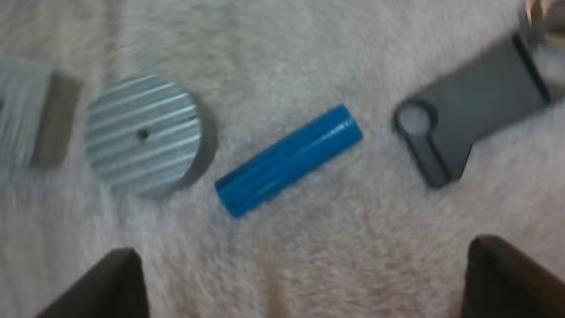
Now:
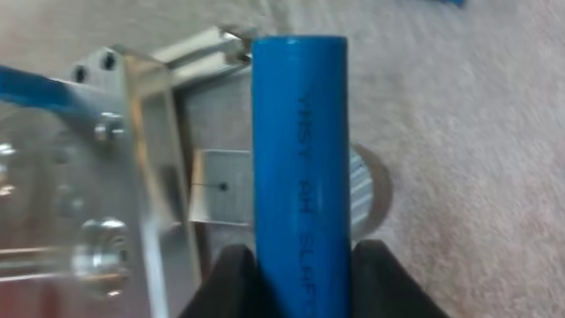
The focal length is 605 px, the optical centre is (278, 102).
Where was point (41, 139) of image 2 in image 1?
out of view
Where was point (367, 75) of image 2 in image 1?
[199, 2]
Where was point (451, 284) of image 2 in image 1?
[251, 234]
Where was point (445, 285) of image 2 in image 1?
[245, 235]
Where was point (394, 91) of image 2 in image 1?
[226, 24]
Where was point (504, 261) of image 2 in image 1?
[308, 215]
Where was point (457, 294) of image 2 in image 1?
[255, 245]
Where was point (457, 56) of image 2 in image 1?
[299, 0]
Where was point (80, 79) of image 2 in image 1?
out of view
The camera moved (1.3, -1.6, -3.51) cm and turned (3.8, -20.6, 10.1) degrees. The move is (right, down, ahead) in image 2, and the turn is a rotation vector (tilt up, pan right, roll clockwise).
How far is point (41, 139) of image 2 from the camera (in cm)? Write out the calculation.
Match in image 1: out of view, so can't triangulate
Estimated depth ≈ 34.9 cm
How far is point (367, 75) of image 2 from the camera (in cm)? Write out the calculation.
Match in image 1: (199, 2)
Lens distortion: small
With the camera's turn undone = (199, 2) rotated by (-3.8, 20.6, -10.1) degrees = (405, 38)
Disparity in x = 405 − 367 = 38 px
Pixels from centre = 405 − 278 = 127 px
Depth = (focal length × move right − pixels from centre × move ahead) / disparity = (605 × 1.3 − 127 × (-3.51)) / 38 = (786.5 − (-445.77)) / 38 = 1232.27 / 38 = 32.4 cm
